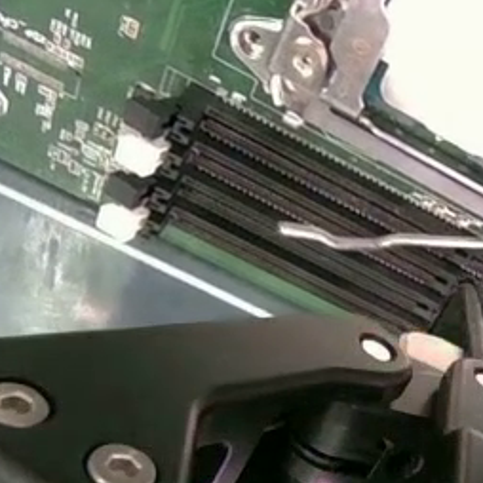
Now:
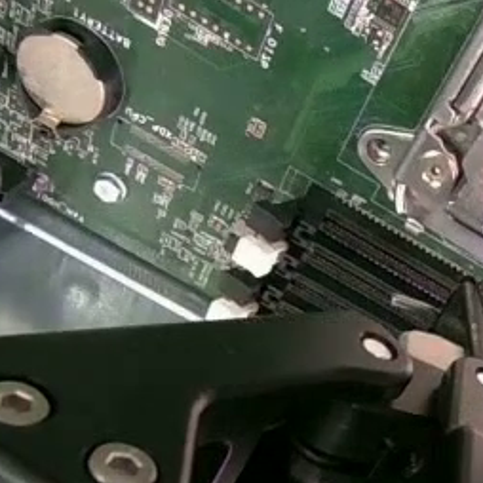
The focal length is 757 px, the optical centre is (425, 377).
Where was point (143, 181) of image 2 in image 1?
[23, 91]
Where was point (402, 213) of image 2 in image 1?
[280, 106]
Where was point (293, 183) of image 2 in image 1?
[173, 84]
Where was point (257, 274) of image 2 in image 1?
[142, 175]
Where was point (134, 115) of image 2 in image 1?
[5, 20]
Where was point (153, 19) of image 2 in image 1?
out of view
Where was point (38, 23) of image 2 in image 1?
out of view
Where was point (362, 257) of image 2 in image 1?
[247, 156]
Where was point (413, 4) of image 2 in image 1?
out of view
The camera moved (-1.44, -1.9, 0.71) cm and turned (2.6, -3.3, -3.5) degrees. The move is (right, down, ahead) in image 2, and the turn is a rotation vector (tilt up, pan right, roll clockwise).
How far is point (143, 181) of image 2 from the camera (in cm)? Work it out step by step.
Match in image 1: (23, 91)
Lens distortion: too large to triangulate
Depth ≈ 18.2 cm
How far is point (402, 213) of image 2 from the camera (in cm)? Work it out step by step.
Match in image 1: (280, 106)
Lens distortion: small
Corrected for the turn = (280, 106) rotated by (-2.6, 3.3, 3.5) degrees = (342, 140)
Disparity in y = 140 − 213 = -73 px
Pixels from centre = 140 − 377 = -237 px
Depth = (focal length × move down − pixels from centre × move ahead) ÷ disparity = (757 × (-1.9) − (-237) × 0.71) ÷ (-73) = (-1438.3 − (-168.27)) ÷ (-73) = -1270.03 ÷ (-73) = 17.4 cm
